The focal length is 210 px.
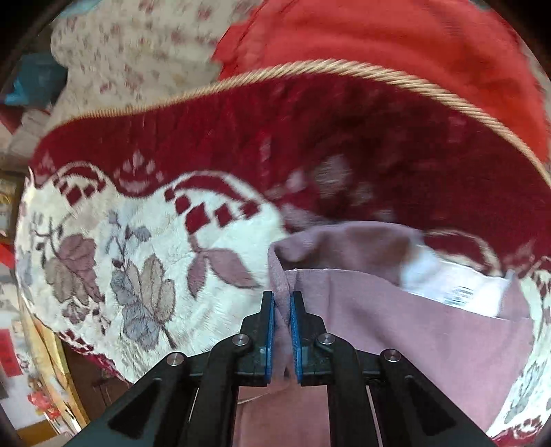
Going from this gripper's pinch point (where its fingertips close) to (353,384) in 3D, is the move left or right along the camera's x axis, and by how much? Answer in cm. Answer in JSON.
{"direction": "right", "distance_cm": 2.3}

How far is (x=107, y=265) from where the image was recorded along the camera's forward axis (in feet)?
0.812

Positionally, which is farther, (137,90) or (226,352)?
(137,90)

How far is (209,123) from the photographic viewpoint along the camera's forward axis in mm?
193

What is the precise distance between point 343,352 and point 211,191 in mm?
203

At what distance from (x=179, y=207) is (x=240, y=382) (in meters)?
0.214

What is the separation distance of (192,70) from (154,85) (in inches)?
3.58

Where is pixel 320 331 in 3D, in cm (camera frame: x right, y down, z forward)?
(1.8, 3.7, 8.3)

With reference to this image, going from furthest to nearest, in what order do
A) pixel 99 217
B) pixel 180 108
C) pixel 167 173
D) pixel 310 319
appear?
pixel 99 217 → pixel 167 173 → pixel 180 108 → pixel 310 319

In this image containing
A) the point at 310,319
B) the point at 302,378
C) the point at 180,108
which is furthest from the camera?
the point at 180,108

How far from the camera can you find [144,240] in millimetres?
235

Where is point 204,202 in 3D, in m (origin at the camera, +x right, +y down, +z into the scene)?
(-0.080, -0.045, 0.220)

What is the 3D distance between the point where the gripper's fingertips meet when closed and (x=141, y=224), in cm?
22.3

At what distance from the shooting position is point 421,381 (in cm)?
4.9

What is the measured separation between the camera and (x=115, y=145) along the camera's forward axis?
0.832 ft

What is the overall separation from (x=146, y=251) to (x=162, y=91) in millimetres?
294

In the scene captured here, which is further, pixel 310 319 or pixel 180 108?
pixel 180 108

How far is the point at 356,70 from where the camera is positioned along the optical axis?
10.2cm

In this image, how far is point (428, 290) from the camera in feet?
0.509

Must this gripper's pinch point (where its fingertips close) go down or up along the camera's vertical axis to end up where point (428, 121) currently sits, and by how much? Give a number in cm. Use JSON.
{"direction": "up", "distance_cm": 12.3}

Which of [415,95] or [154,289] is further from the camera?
[154,289]

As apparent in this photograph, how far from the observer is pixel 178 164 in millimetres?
233

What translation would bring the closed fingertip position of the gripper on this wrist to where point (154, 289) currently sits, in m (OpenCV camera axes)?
(-0.146, 0.018, 0.089)

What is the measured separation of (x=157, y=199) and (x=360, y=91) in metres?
0.254

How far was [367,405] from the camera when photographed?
1.74 inches

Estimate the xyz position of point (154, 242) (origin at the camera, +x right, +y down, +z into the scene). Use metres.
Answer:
(-0.150, -0.001, 0.230)

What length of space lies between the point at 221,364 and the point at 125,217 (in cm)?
28.7
